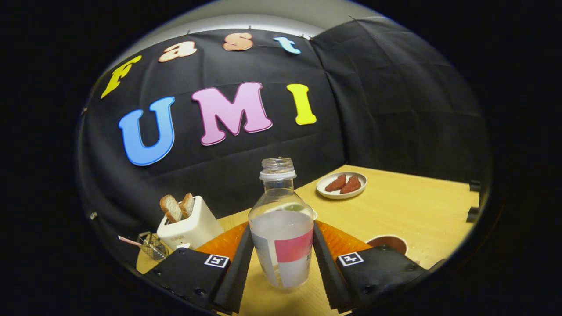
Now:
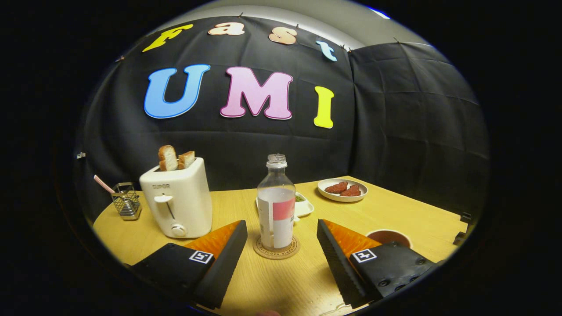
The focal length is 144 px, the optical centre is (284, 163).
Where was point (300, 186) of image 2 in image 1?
[300, 191]
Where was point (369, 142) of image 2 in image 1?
[358, 126]
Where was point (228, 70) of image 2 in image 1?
[193, 96]
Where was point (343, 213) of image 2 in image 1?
[346, 212]
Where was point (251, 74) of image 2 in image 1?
[218, 93]
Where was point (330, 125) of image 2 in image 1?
[313, 120]
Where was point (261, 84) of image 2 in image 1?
[231, 101]
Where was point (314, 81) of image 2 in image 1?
[284, 80]
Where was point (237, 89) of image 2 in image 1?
[209, 113]
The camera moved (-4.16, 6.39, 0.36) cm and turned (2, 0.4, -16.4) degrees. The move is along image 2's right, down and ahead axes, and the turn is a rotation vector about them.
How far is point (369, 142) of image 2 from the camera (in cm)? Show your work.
Same point in image 1: (358, 126)
Lens distortion: too large to triangulate
Depth ≈ 99.6 cm
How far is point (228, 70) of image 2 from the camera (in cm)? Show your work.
Same point in image 1: (193, 96)
Lens distortion: too large to triangulate
Depth ≈ 49.9 cm
